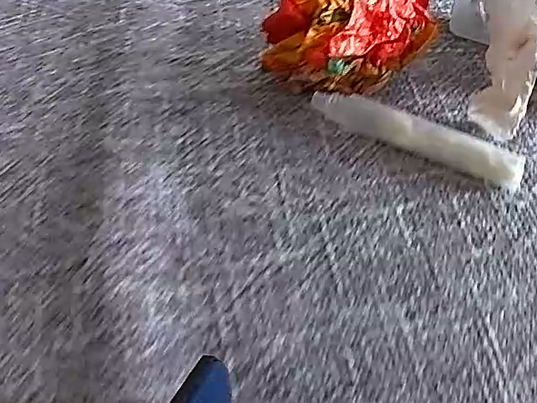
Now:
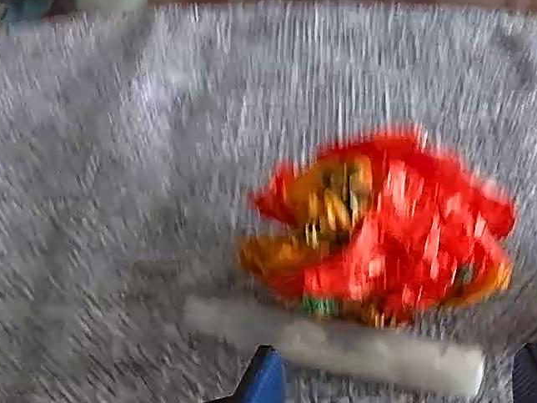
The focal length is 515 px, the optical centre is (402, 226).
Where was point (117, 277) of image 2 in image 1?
[160, 67]
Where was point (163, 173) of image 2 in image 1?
[179, 11]
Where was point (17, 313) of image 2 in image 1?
[76, 105]
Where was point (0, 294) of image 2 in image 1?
[57, 99]
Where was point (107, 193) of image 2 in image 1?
[141, 25]
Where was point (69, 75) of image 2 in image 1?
out of view
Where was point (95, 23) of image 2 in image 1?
out of view
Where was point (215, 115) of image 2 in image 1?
out of view
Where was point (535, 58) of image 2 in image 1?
out of view
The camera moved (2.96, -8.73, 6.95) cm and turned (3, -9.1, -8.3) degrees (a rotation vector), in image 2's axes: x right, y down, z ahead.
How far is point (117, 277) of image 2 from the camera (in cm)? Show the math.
Match in image 1: (160, 67)
Lens distortion: too large to triangulate
Estimated depth: about 14.8 cm
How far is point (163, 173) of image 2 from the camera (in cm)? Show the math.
Match in image 1: (179, 11)
Lens distortion: too large to triangulate
Estimated depth: about 17.3 cm
